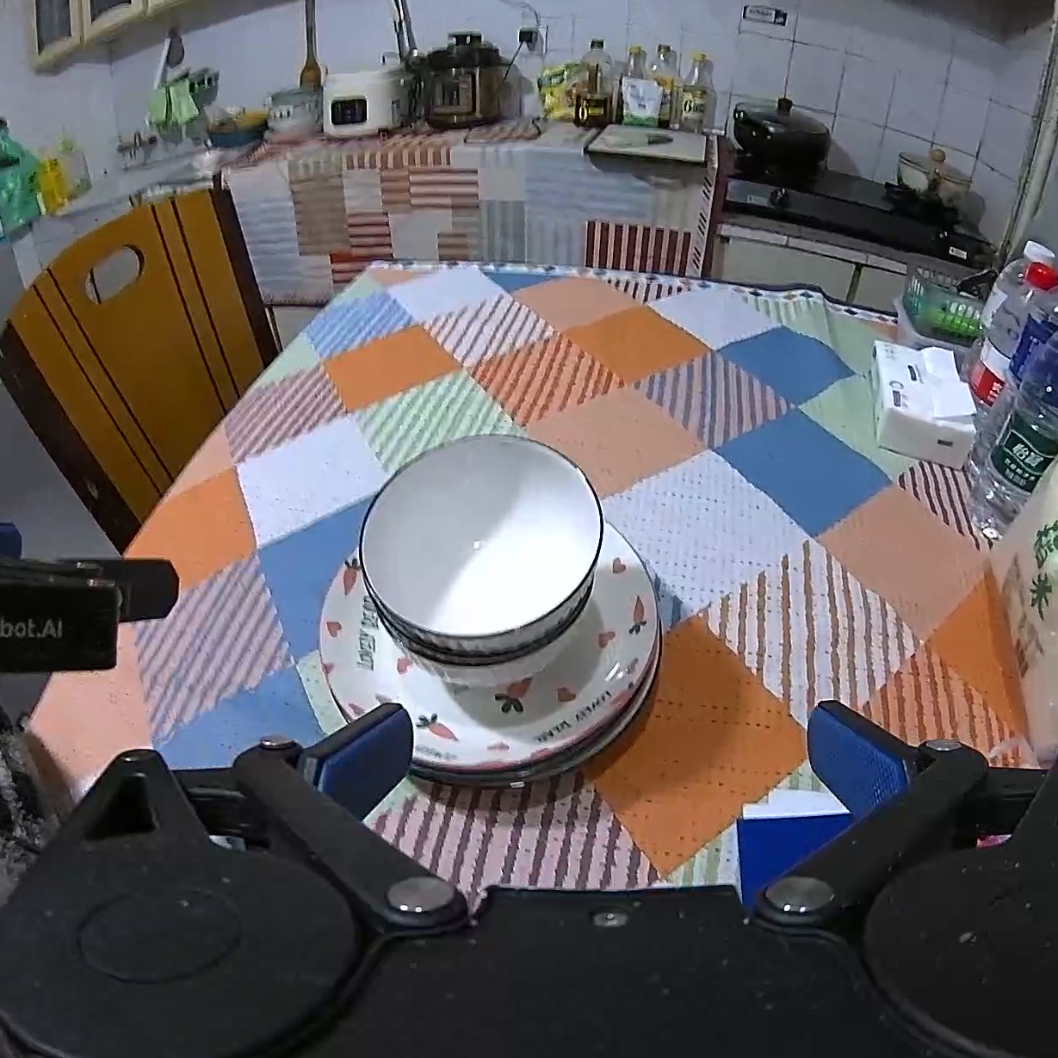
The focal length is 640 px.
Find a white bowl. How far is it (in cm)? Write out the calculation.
Position in the image: (481, 540)
Edge pixels: (361, 537), (597, 553)
Size in the image = √((597 - 361)² + (553 - 537)²) = 237 px
Actual size ≈ 11.7 cm
Depth = focal length × actual size / size in the image = 640 × 11.7 / 237 = 31.6 cm
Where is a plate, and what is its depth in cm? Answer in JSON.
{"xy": [515, 722], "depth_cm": 34.3}
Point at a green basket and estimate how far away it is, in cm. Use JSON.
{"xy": [941, 314], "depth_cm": 59.7}
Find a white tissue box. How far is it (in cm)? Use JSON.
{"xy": [926, 411], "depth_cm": 52.2}
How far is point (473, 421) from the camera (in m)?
0.559
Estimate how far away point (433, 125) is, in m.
1.395
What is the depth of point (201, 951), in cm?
4.1
